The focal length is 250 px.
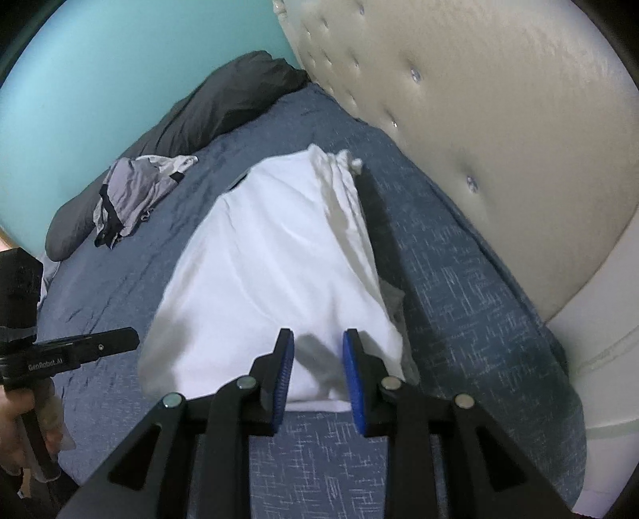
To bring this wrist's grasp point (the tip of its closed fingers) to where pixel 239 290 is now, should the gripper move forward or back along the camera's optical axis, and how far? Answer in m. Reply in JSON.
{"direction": "forward", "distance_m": 0.062}

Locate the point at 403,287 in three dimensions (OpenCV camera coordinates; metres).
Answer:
(0.078, 0.013, 0.213)

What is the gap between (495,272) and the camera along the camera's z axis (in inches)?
7.12

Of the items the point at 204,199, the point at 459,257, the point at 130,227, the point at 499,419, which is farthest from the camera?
the point at 130,227

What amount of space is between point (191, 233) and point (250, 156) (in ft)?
0.89

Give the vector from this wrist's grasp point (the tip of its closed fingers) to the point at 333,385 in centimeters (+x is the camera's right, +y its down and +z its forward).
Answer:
(0.8, 2.8, 0.2)

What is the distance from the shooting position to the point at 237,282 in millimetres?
198

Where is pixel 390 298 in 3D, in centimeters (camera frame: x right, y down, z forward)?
(5.9, 2.0, 19.1)

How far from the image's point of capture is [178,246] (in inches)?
18.46

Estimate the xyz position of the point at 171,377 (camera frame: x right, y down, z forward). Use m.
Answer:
(-0.122, 0.087, 0.166)

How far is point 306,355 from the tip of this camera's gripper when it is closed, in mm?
17

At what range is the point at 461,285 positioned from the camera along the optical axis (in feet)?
0.62

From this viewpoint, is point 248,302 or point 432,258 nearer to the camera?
point 248,302

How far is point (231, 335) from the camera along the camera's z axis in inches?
6.57

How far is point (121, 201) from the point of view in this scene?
65.1 cm

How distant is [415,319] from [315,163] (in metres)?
0.19

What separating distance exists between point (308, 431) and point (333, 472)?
1.65 inches

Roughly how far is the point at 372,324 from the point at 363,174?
26.3 cm

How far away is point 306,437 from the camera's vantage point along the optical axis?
0.17 m

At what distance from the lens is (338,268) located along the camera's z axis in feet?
0.54

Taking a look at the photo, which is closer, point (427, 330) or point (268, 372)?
point (268, 372)

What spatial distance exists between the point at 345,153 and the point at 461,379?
28.3cm

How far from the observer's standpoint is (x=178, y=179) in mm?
713

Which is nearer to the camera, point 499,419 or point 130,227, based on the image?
point 499,419

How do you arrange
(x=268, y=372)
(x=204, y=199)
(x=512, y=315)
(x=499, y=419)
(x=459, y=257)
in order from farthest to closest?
(x=204, y=199)
(x=459, y=257)
(x=512, y=315)
(x=499, y=419)
(x=268, y=372)

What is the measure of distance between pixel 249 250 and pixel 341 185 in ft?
0.35

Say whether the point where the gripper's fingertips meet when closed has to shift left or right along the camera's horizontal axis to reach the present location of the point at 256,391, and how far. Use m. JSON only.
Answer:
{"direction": "left", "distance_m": 0.022}
